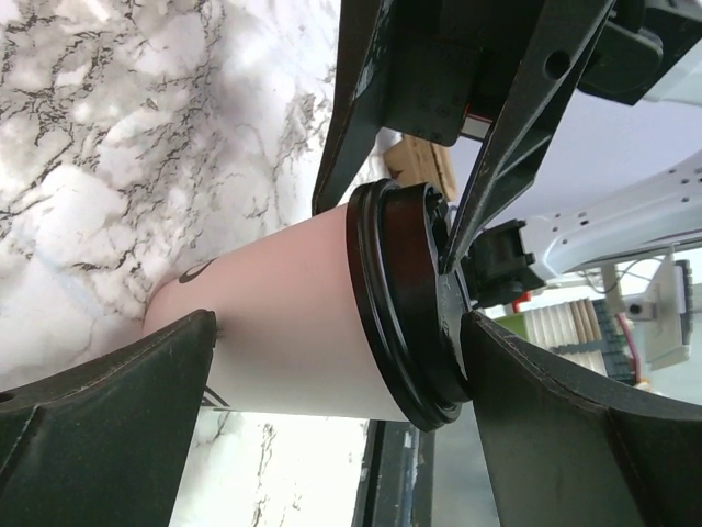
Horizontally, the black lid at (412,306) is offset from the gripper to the right.
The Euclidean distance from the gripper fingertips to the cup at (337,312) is 2 centimeters.
